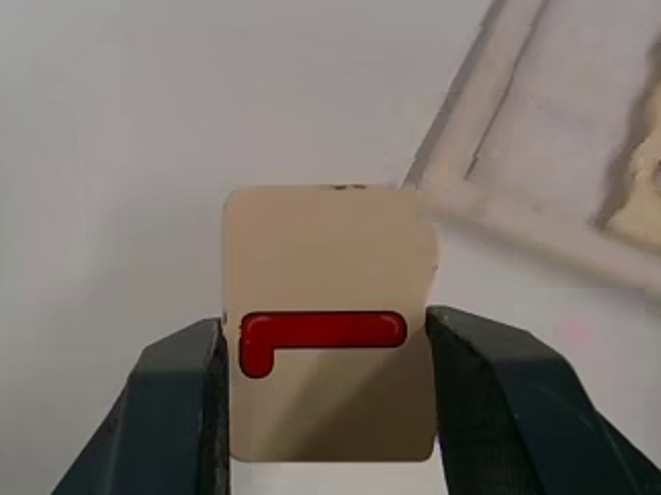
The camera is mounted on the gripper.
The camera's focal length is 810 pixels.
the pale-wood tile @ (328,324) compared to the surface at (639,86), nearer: The pale-wood tile @ (328,324)
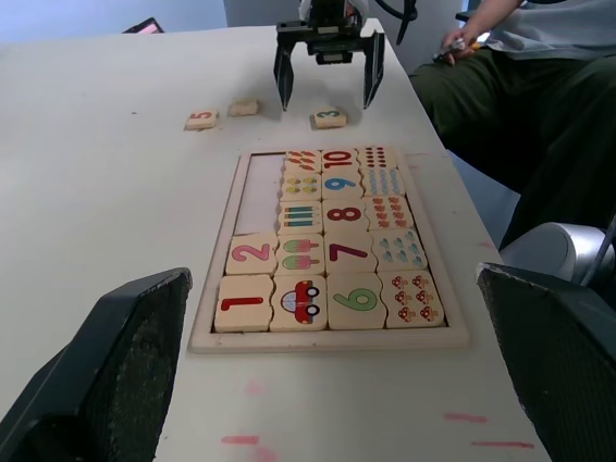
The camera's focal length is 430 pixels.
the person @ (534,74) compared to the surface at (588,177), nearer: The surface at (588,177)
